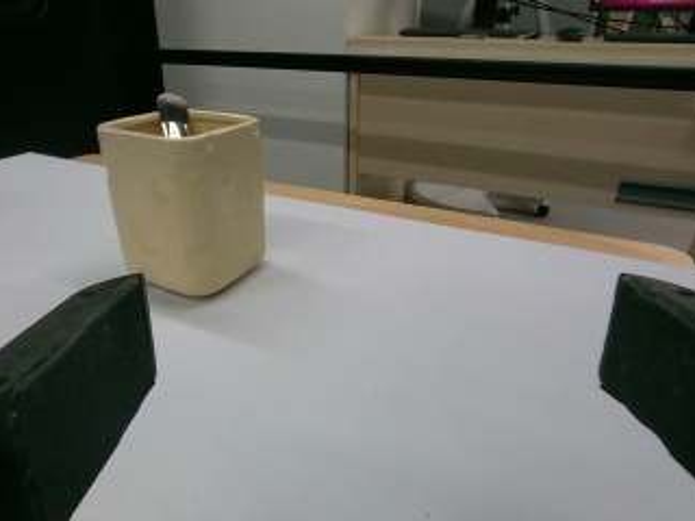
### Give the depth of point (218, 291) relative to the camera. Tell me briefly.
Looks like 0.322 m.

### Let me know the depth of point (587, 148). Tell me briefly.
The camera is 1.298 m from point (587, 148).

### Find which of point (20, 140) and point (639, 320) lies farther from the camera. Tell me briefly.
Point (20, 140), by depth.

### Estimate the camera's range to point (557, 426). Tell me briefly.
About 0.219 m from the camera.

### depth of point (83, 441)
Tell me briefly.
The depth is 0.067 m.

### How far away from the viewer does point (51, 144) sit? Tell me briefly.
Approximately 1.281 m.

